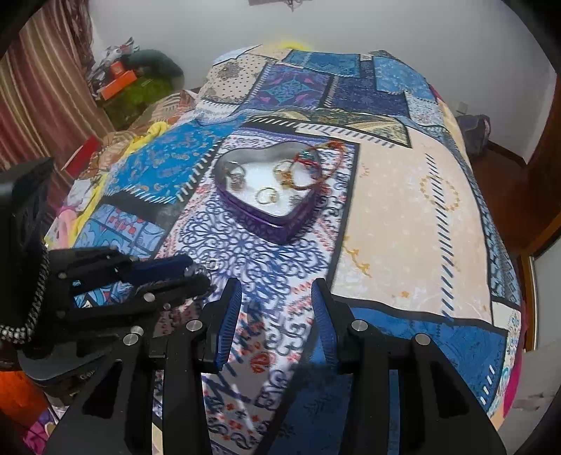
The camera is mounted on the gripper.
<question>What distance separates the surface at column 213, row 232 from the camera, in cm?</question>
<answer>18.8 centimeters</answer>
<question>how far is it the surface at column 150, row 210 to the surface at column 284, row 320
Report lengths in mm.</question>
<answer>195 millimeters</answer>
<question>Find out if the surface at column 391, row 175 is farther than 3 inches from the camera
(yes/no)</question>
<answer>Yes</answer>
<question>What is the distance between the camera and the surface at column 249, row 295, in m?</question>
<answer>0.149 meters</answer>
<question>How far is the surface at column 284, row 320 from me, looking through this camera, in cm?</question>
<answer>13.4 centimeters</answer>
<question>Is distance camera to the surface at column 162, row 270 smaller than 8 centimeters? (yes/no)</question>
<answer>No</answer>
